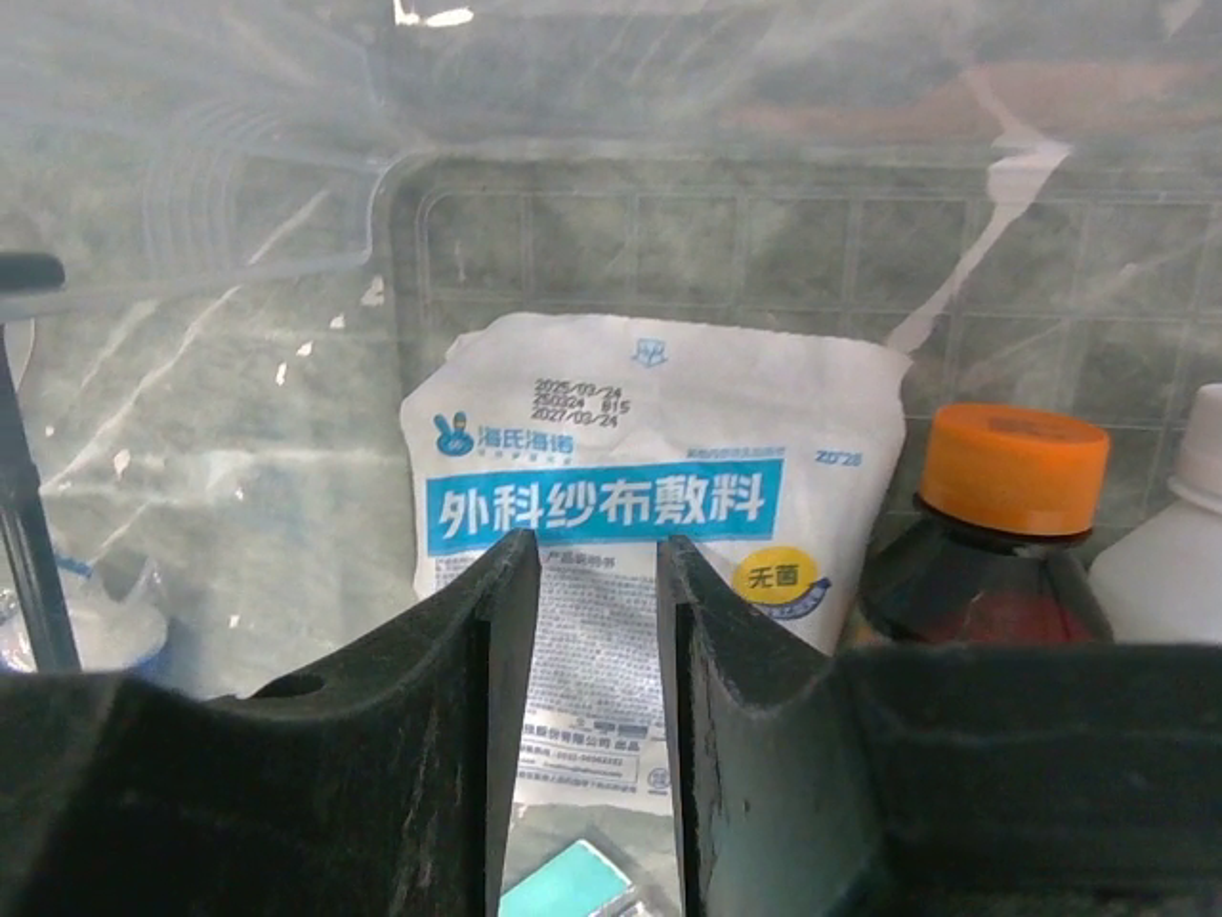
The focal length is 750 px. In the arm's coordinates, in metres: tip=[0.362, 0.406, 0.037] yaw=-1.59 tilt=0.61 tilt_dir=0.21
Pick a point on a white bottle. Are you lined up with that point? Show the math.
White bottle: pixel (1156, 581)
Going straight down, the gripper lands at: (611, 533)
Offset right in the image ≈ 0.099 m
Offset up in the image ≈ 0.001 m
Image right, in the arm's axes = (cos(yaw), sin(yaw)) = (cos(-1.59), sin(-1.59)) = (-0.019, -1.000)
Image up, in the arm's axes = (-sin(yaw), cos(yaw)) = (1.000, -0.019)
Move = offset right × image right + offset up × image up = 0.099 × (-0.019, -1.000) + 0.001 × (1.000, -0.019) = (-0.001, -0.099) m
Target = tip + move = (0.362, 0.406) + (-0.001, -0.099) = (0.361, 0.307) m
Length of the move = √((-0.001)² + (-0.099)²) = 0.099 m
Lined up (within 0.02 m)? 0.099 ≥ 0.02, so no
